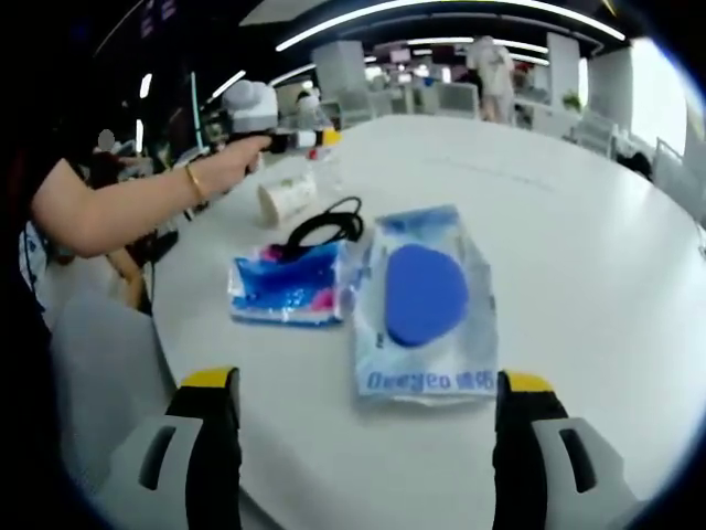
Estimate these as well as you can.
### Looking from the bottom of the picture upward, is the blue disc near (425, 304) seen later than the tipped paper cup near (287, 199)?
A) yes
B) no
B

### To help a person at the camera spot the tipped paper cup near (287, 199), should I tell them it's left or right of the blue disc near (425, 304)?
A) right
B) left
B

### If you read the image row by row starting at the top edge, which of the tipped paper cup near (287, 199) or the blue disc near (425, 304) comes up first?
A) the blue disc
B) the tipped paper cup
B

